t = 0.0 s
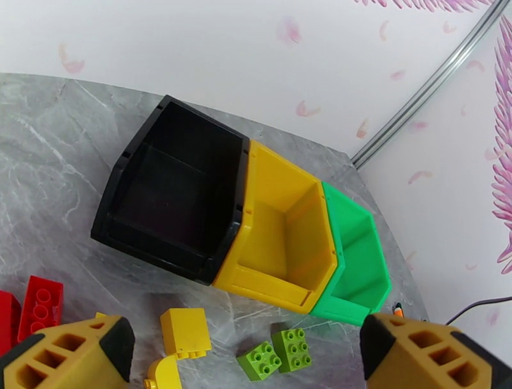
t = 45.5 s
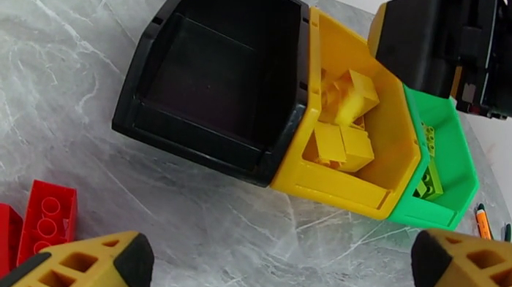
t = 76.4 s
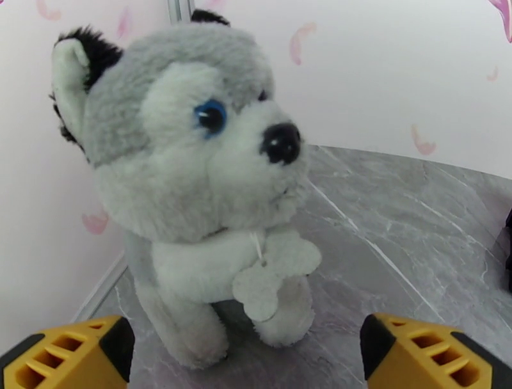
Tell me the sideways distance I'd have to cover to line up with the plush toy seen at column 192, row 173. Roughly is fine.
Approximately 0.02m to the left.
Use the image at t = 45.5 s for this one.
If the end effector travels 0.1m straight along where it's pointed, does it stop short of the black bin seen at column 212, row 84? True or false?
true
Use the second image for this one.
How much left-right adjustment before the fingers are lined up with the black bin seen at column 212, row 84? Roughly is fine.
Roughly 0.07m to the left.
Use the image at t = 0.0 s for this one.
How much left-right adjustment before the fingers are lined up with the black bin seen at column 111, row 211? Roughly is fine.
Should be 0.12m to the left.
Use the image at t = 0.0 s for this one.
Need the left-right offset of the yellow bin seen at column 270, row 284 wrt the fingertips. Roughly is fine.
About 0.02m to the right.
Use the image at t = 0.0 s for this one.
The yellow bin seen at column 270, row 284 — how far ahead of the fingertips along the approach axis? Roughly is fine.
About 0.13m.
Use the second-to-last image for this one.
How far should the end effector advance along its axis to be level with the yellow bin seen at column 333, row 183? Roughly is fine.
Approx. 0.12m.
